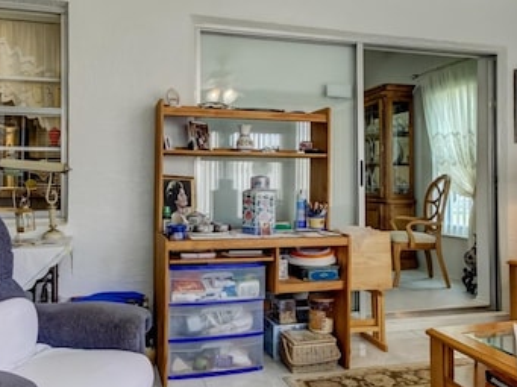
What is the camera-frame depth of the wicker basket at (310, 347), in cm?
256.2
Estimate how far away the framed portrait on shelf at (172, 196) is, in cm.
284.0
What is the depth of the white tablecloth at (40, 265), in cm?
225.4
